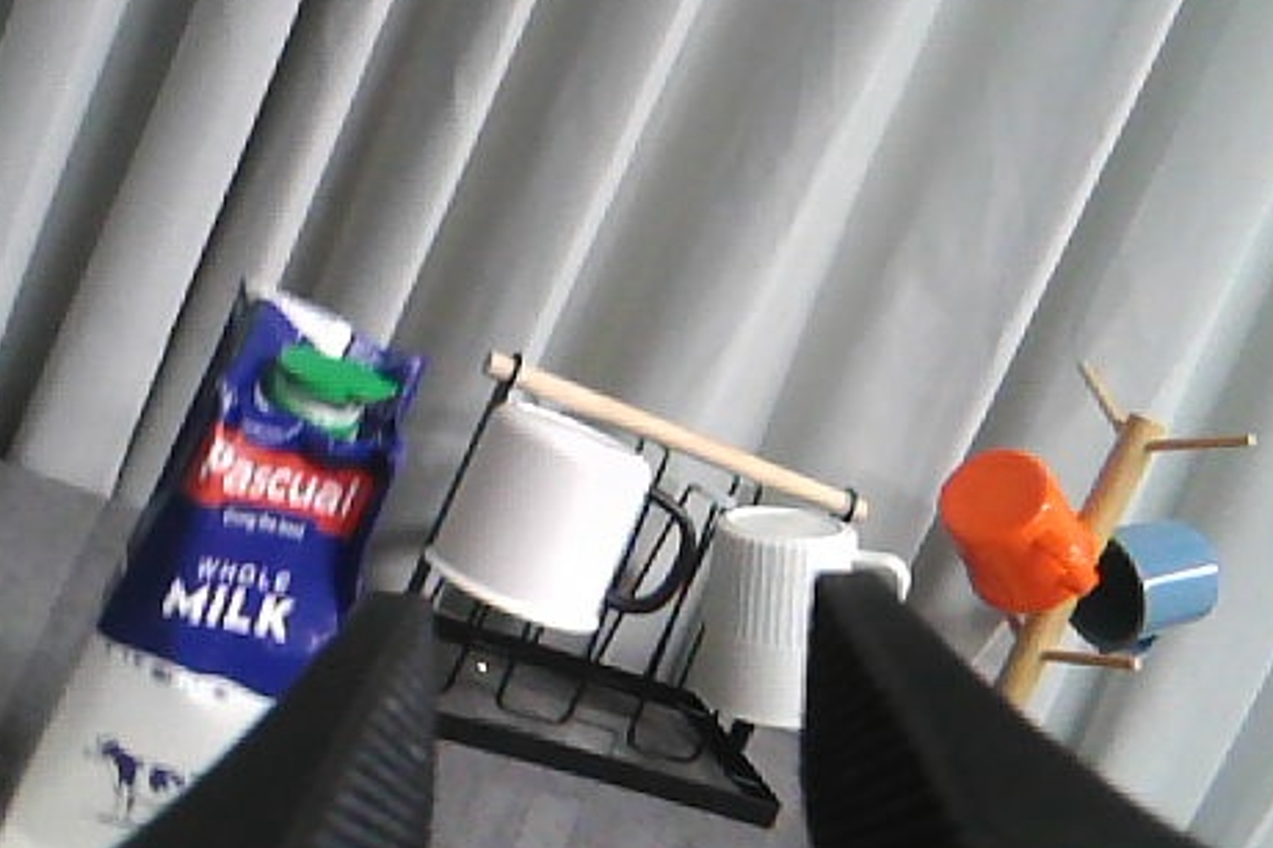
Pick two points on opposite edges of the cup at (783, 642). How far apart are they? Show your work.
Actual span ≈ 11.1 cm
Endpoints: (757, 722), (825, 518)
Span in pixels = √((825 − 757)² + (722 − 518)²) = 215 px
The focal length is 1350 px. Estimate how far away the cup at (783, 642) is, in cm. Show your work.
Depth = focal length × actual span ÷ span in pixels = 1350 × 11.1 ÷ 215 = 69.7 cm
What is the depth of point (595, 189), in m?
0.823
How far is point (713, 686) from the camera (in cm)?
72.1
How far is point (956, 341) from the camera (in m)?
0.883
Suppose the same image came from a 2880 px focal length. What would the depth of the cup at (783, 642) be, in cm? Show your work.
Depth = focal length × actual span ÷ span in pixels = 2880 × 11.1 ÷ 215 = 148.7 cm
